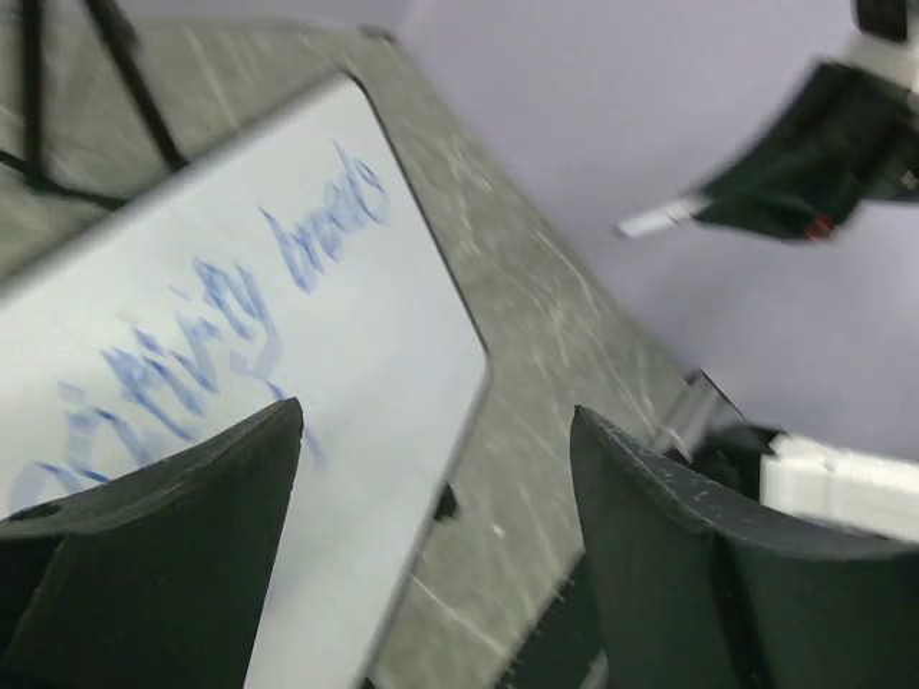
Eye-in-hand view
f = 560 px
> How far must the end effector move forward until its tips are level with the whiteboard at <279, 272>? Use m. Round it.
0.16 m.
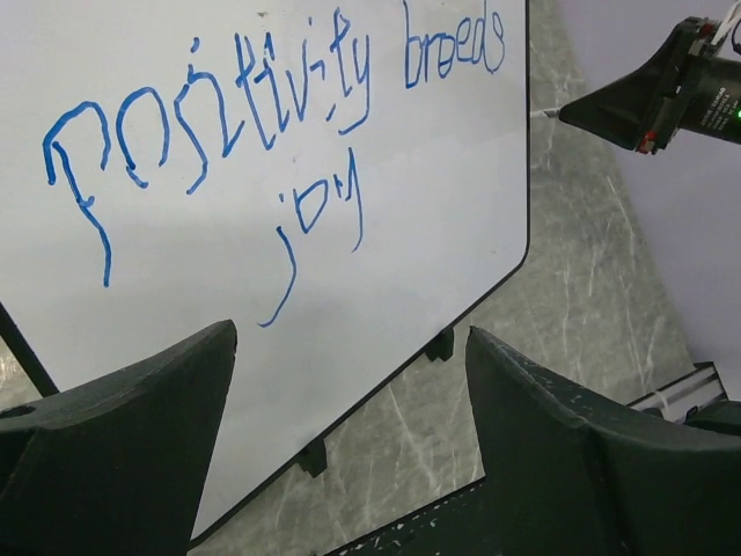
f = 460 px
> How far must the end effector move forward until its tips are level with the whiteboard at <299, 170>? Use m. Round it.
0.13 m.
